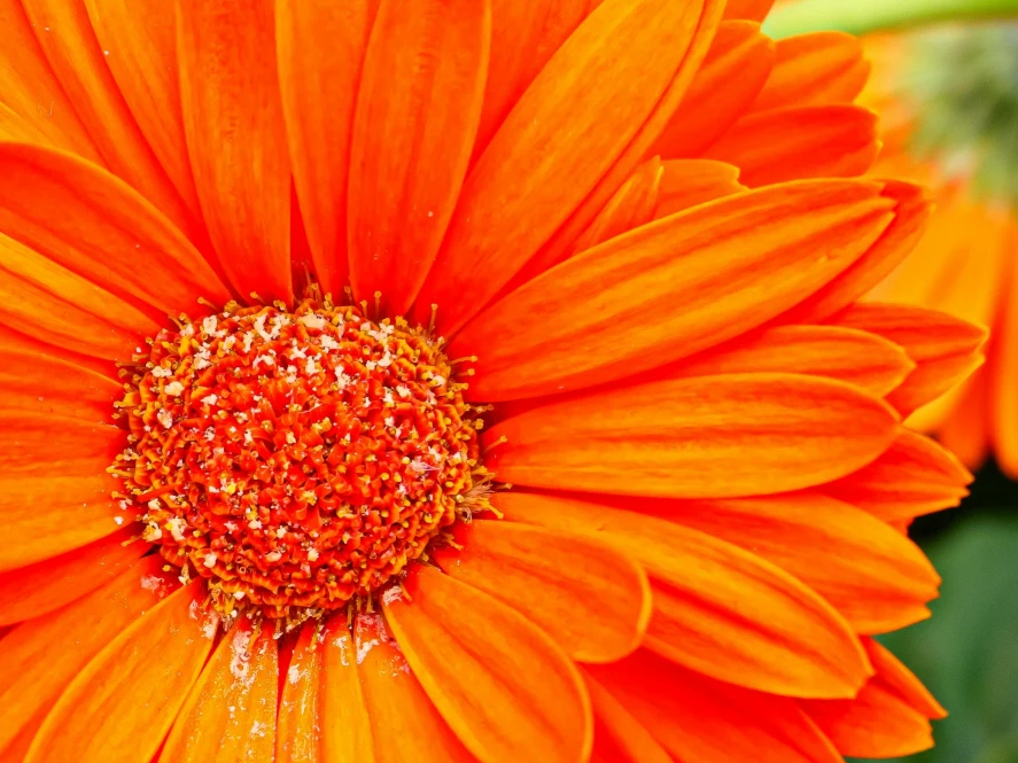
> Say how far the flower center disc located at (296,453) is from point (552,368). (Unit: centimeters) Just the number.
1.9
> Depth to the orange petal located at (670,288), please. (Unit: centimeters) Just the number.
18.9
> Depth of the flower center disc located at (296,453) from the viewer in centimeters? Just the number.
20.6
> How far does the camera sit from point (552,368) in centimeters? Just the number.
19.9
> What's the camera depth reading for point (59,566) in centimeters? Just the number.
19.8
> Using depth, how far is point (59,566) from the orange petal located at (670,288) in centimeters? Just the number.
4.3
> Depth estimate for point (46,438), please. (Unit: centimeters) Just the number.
19.8
